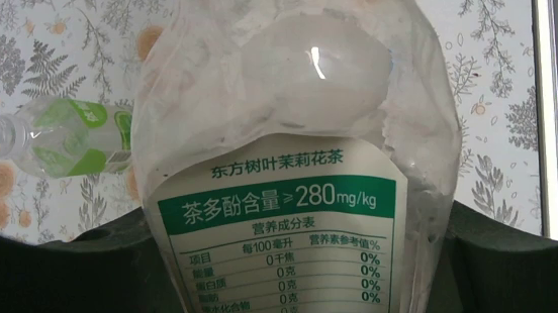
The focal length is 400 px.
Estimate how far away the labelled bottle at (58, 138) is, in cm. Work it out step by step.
Actual span: about 6.5 cm
Edge pixels: (58, 98), (58, 177)
Span in the image = 177 - 98 = 79 px
Depth = focal length * actual span / span in the image = 400 * 6.5 / 79 = 32.9 cm
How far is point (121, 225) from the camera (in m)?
0.08
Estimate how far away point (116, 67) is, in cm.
43.7
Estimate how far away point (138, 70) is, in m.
0.43
